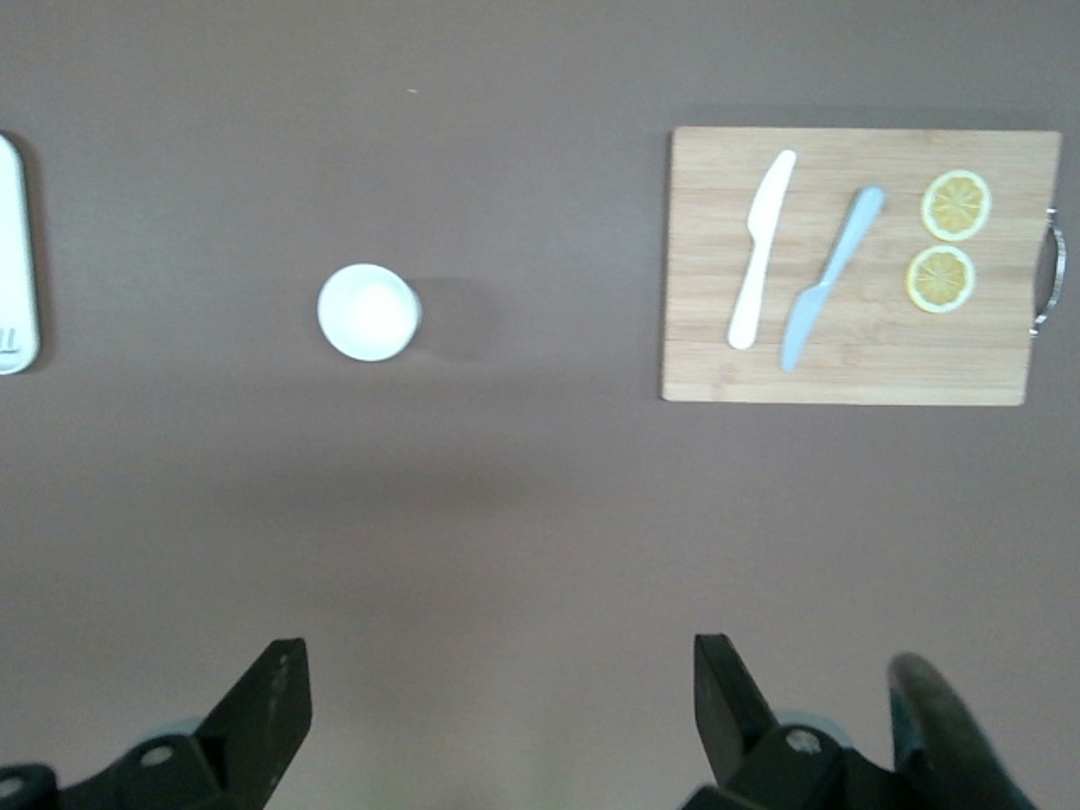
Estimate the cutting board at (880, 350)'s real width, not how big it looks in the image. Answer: 32.6 cm
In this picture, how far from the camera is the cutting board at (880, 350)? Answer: Close to 58.8 cm.
